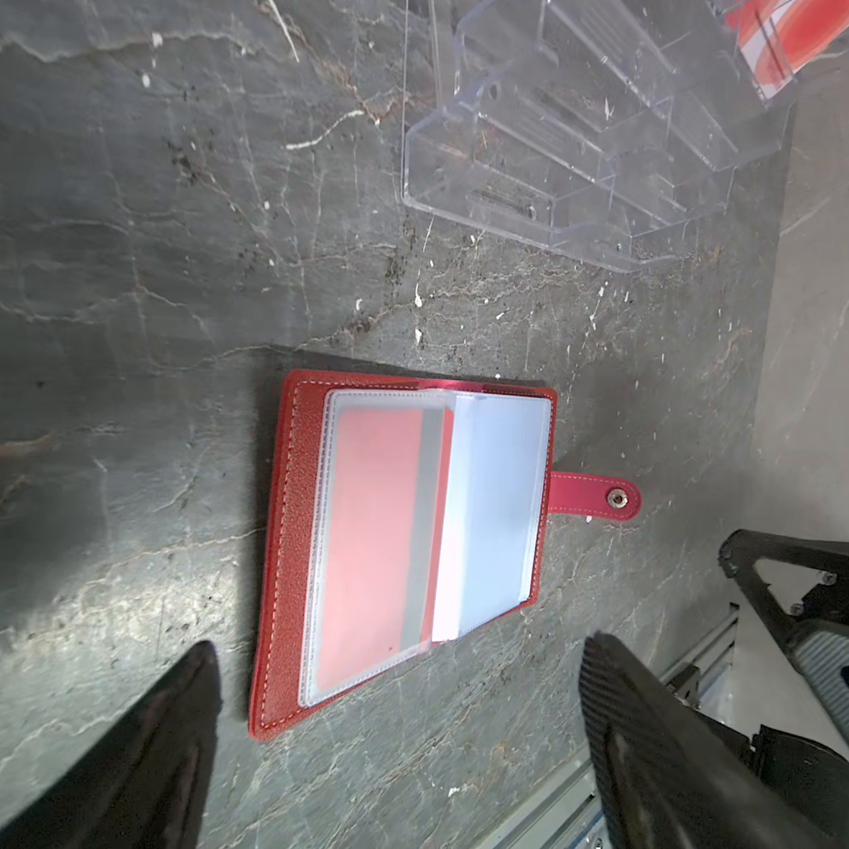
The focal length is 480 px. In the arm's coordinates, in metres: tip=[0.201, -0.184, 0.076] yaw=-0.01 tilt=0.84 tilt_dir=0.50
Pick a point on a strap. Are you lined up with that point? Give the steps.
Strap: at (582, 494)
Spot straight below the gripper: (241, 565)
Error right in the picture ≈ 0.186 m
Error up in the picture ≈ -0.014 m, after correcting for the viewing angle (in raw pixels, the point is above the landing spot)
Picture right, in the arm's axes = (cos(yaw), sin(yaw)) = (cos(-0.01), sin(-0.01)) = (1.000, -0.010)
Picture up, in the arm's axes = (-sin(yaw), cos(yaw)) = (0.010, 1.000)
Move = error right × picture right + error up × picture up = 0.186 × (1.000, -0.010) + (-0.014) × (0.010, 1.000) = (0.186, -0.016) m
Target = tip + move = (0.201, -0.184) + (0.186, -0.016) = (0.387, -0.200) m
Distance to move = √(0.186² + (-0.016)²) = 0.187 m
Lined up (within 0.02 m)? 0.187 ≥ 0.02, so no
